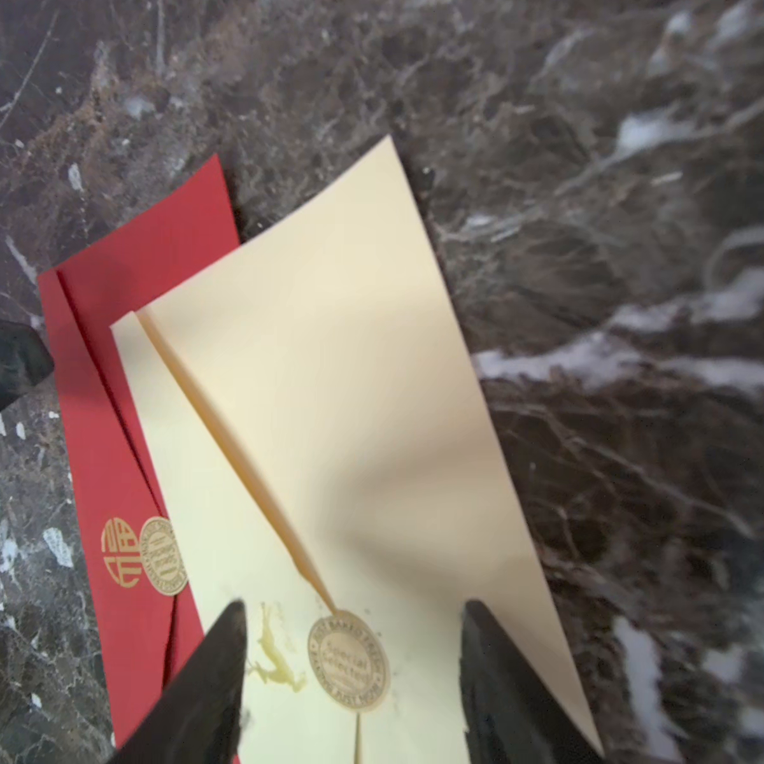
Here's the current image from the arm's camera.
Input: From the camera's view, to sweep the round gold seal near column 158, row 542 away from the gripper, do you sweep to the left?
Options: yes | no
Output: yes
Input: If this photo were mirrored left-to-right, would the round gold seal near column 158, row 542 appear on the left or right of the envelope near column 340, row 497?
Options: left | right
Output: right
